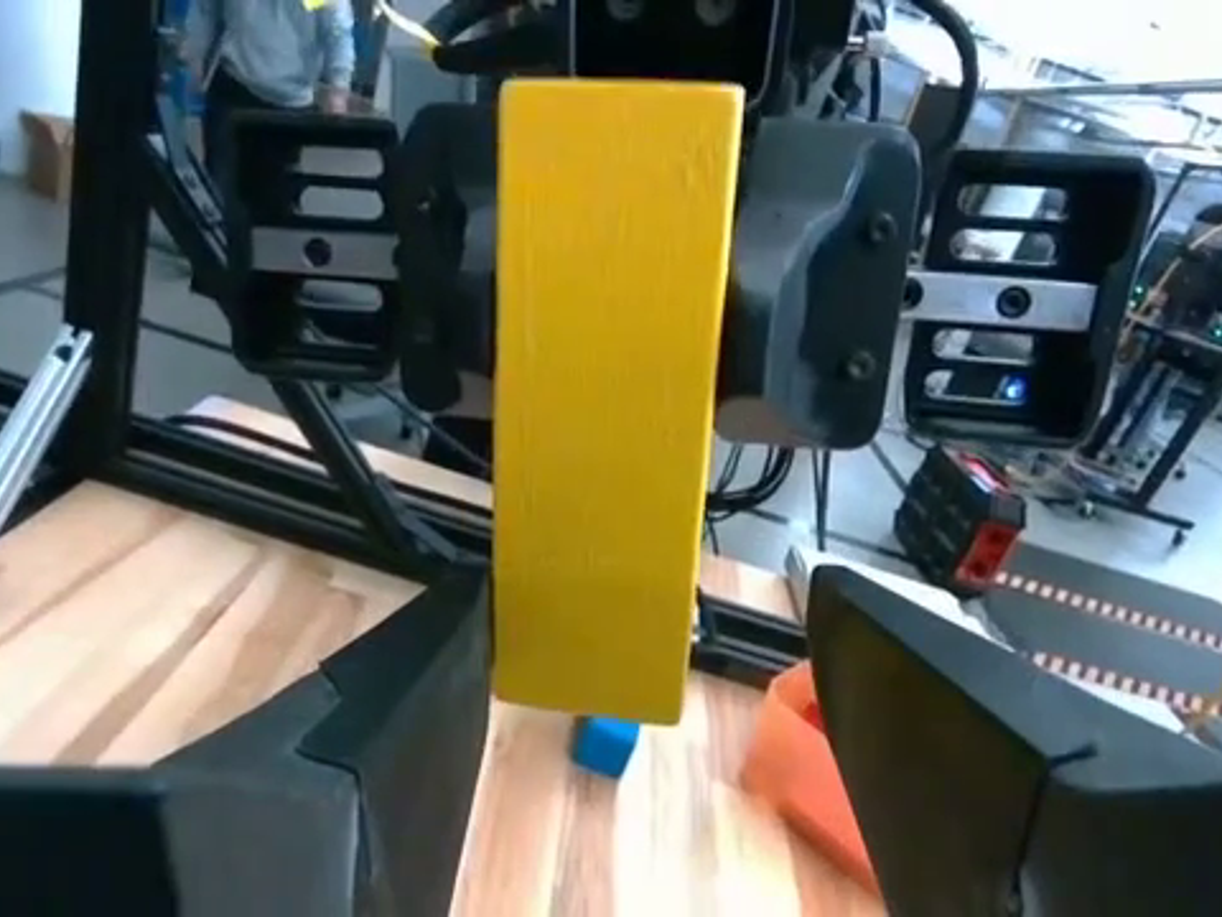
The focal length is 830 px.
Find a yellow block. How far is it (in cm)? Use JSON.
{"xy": [617, 149], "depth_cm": 8.9}
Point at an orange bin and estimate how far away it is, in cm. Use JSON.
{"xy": [793, 773], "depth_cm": 47.8}
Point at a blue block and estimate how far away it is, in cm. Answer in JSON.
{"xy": [612, 739], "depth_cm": 46.2}
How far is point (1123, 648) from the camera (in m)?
2.907
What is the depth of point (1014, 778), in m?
0.063
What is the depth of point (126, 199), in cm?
48.8
